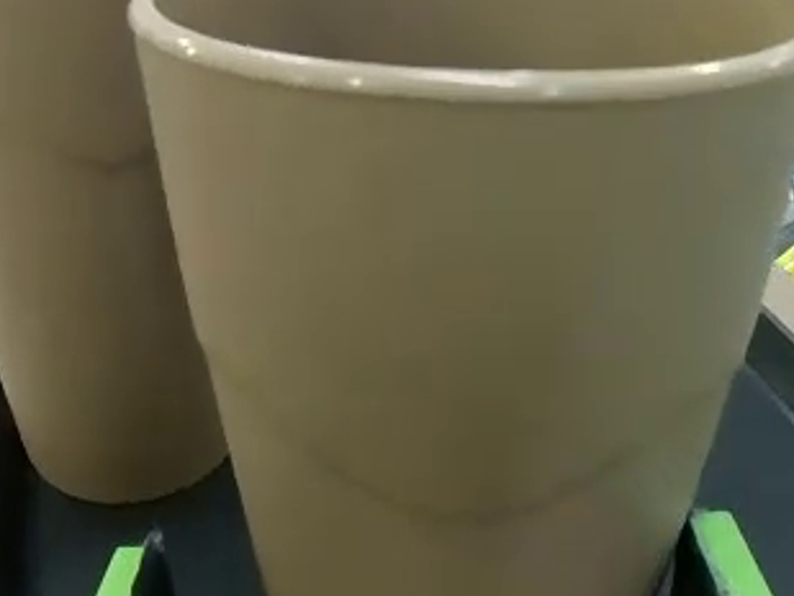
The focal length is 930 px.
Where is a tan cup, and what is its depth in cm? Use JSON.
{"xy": [474, 219], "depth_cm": 8.1}
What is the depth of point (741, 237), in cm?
9.2
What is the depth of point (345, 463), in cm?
10.3
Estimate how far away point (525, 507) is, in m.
0.10
